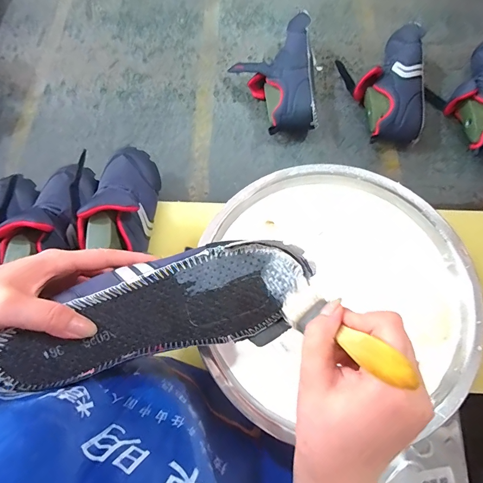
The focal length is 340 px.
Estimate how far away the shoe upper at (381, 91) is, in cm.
64.5
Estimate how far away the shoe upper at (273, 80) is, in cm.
65.0
